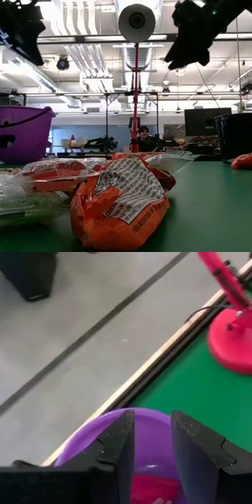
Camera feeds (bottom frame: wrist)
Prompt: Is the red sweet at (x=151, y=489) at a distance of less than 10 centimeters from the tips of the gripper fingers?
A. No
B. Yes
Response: A. No

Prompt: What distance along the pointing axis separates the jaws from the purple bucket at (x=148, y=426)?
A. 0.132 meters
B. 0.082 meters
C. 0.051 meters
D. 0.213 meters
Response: A. 0.132 meters

